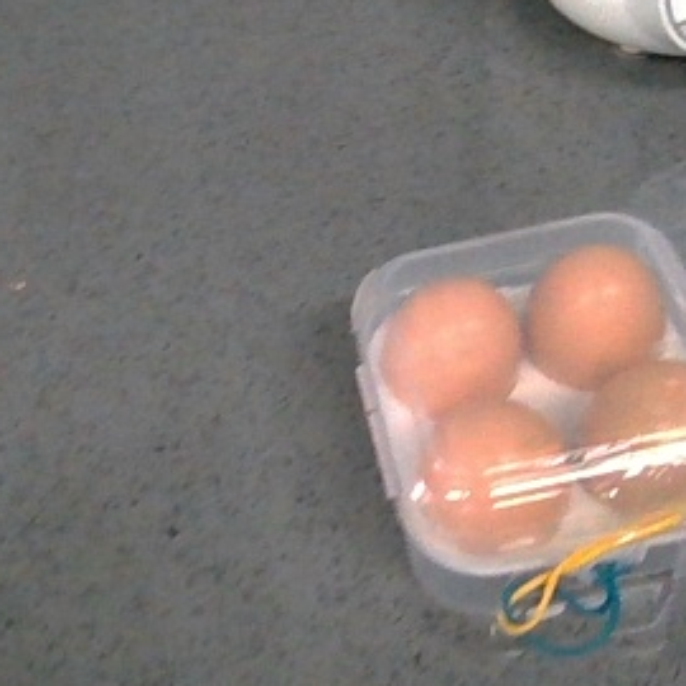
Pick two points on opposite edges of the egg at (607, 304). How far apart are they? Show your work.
Actual size ≈ 4.3 cm
Endpoints: (529, 351), (654, 277)
Size in the image = √((654 − 529)² + (351 − 277)²) = 145 px
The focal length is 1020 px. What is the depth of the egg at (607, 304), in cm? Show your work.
Depth = focal length × actual size / size in the image = 1020 × 4.3 / 145 = 30.2 cm
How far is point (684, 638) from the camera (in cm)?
28.3
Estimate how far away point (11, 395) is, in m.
0.38
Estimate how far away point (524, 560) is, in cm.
27.0
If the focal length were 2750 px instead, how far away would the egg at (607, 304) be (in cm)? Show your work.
Depth = focal length × actual size / size in the image = 2750 × 4.3 / 145 = 81.6 cm
